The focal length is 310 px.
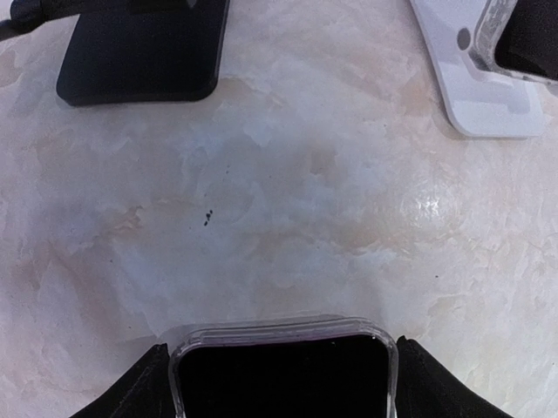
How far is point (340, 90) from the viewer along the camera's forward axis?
0.113m

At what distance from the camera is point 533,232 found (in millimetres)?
114

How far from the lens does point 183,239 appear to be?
105mm

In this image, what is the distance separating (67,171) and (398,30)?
155 millimetres

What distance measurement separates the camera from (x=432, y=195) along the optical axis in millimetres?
111

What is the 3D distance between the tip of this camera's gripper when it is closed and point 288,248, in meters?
0.039

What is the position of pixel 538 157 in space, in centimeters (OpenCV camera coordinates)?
(13.3, -2.7, 11.8)

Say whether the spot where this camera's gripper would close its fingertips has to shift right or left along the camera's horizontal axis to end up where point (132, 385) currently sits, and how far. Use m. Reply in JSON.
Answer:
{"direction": "left", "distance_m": 0.040}

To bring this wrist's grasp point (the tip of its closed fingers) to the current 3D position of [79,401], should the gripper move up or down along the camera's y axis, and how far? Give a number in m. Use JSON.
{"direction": "down", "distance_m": 0.032}

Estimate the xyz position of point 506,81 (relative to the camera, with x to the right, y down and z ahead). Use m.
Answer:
(0.079, -0.045, 0.081)

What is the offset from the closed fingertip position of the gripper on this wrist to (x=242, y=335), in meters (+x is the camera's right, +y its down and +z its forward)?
(-0.014, -0.006, 0.008)

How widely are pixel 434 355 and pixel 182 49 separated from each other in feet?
0.520

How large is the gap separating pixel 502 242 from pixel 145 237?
0.487ft

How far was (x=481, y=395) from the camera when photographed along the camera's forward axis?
106 millimetres

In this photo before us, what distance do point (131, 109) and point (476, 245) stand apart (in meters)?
0.151

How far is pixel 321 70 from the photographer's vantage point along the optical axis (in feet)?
0.370

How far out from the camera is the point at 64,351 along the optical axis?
9.7 cm

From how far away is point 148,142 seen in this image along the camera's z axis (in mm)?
107

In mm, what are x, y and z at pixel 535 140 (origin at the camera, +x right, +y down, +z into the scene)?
(133, -36, 118)

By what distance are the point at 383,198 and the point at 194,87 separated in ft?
0.264

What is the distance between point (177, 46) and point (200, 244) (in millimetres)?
76

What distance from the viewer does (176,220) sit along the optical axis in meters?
0.105
